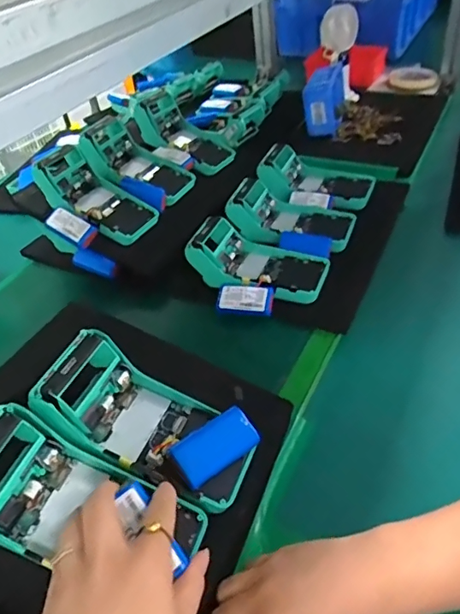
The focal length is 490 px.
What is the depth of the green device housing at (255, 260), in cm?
61.8
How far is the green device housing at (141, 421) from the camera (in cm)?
37.9
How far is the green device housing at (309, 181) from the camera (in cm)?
74.8
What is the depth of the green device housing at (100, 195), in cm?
68.5
